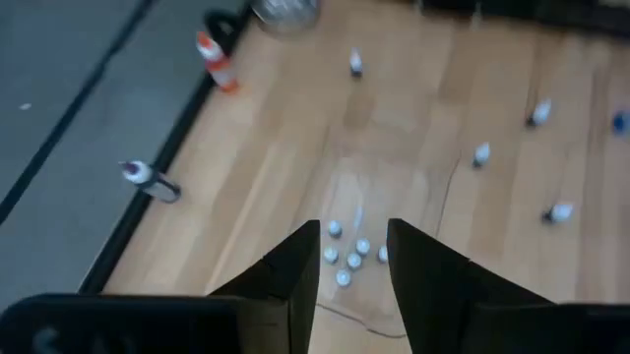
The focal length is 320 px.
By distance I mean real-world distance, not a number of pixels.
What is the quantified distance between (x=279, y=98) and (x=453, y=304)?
1.781 ft

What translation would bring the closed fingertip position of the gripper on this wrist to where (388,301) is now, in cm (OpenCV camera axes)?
(8.6, 14.7, 32.5)

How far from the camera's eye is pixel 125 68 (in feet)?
4.93

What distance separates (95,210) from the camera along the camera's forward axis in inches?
49.57

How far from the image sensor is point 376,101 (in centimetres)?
55.5

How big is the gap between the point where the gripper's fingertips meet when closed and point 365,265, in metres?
0.36

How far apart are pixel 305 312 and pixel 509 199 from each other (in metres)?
0.49

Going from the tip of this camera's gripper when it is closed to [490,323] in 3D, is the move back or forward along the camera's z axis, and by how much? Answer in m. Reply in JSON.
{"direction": "back", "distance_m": 0.059}

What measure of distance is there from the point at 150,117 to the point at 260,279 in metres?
1.54

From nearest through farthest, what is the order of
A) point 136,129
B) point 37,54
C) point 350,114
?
point 350,114 < point 136,129 < point 37,54

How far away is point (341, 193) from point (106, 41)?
1715mm

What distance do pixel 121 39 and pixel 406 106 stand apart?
5.347ft

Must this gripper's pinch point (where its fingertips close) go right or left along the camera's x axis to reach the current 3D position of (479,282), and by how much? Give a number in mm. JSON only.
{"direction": "right", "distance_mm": 23}

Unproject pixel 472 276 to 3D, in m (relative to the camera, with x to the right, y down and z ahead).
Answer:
(0.033, 0.021, 0.067)

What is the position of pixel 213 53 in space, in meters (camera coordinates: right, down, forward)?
(-0.164, -0.197, 0.494)

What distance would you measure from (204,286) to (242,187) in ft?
0.51

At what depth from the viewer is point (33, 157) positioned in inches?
53.02

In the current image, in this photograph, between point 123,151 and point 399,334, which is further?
point 123,151

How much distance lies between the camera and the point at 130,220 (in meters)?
0.48

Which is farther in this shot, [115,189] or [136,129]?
[136,129]

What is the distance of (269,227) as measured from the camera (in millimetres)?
480

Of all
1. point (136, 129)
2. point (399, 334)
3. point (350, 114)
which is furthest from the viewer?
point (136, 129)

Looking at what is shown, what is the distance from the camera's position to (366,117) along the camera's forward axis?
54.4 centimetres

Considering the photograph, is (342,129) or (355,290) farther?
(342,129)

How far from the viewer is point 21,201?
1.28 meters

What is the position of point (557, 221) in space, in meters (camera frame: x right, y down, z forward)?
(0.349, 0.061, 0.460)

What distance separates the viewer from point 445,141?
520mm
